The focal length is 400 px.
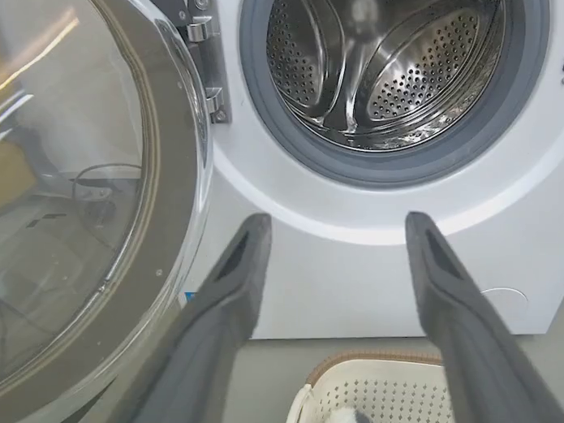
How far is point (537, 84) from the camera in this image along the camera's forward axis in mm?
417

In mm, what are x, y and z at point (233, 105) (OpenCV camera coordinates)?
(-57, -125, 476)

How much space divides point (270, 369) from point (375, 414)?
0.20 meters

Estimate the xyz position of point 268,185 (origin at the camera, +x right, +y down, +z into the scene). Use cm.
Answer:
(-1.8, -3.4, 53.0)

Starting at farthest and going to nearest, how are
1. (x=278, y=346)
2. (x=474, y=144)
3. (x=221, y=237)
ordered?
(x=278, y=346) > (x=221, y=237) > (x=474, y=144)

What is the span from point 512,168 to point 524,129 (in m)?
0.05

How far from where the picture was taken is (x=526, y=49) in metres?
0.40

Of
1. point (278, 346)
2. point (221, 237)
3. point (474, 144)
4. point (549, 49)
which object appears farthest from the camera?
point (278, 346)

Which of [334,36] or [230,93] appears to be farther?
[334,36]

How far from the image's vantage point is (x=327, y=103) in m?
0.84

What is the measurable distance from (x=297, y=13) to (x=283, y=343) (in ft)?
1.98

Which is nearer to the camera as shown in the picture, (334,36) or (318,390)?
(318,390)

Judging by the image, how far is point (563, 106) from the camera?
42.3cm

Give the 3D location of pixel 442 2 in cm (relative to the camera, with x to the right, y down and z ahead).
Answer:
(26.8, -35.6, 62.3)

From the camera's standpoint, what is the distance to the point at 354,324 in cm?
64.2

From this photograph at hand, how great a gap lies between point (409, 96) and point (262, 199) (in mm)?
385

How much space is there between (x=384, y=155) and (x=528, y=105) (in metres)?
0.19

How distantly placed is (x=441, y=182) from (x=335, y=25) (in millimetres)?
418

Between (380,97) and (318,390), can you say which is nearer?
(318,390)

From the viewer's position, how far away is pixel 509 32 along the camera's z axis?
40.7 centimetres

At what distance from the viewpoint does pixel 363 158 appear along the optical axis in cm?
51.7

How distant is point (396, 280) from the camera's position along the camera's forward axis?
57.9 cm

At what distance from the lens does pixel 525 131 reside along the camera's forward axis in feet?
1.47
